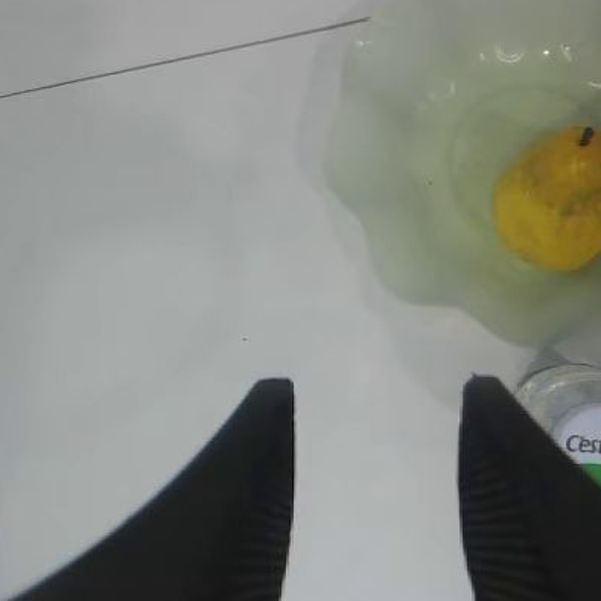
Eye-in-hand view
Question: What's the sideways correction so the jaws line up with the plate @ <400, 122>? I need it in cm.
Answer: 1.9 centimetres right to line up with the plate @ <400, 122>.

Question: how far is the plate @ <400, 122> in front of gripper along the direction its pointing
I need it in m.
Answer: About 0.335 metres, forward only.

